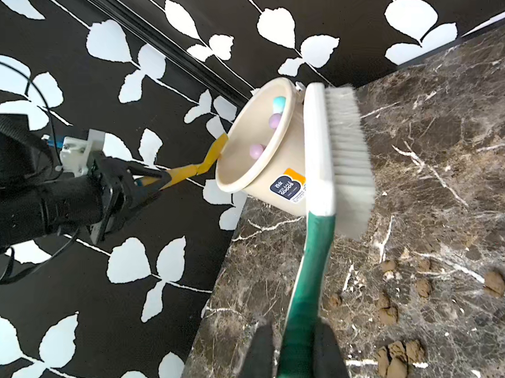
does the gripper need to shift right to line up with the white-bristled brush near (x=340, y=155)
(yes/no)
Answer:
yes
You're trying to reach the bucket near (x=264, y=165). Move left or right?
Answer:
Easy: left.
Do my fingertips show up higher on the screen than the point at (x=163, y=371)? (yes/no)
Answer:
Yes.
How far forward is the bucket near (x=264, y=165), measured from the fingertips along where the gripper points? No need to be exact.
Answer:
About 13 in.
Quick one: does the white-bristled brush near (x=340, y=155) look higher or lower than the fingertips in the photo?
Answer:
The white-bristled brush near (x=340, y=155) is higher in the photo.
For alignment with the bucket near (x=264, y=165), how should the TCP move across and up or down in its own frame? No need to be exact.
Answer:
The gripper should go 2 in to the left and 5 in down.
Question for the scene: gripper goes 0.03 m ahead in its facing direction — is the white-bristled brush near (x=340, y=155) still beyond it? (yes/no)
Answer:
yes
